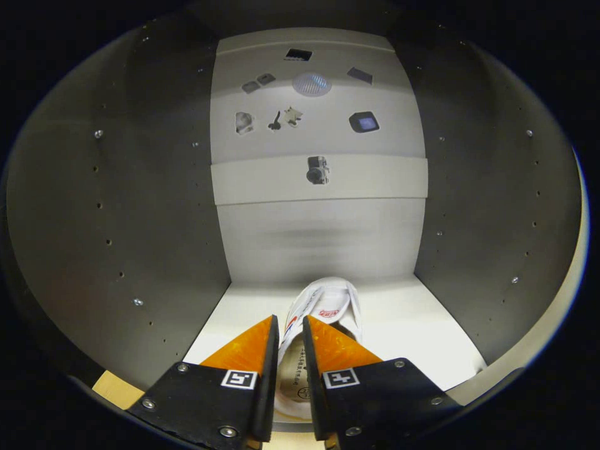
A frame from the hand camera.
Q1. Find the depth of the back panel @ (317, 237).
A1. The depth is 309 millimeters.

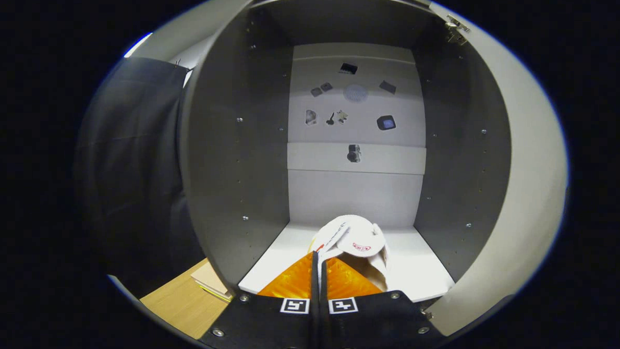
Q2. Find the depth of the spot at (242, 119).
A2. The depth is 221 millimeters.

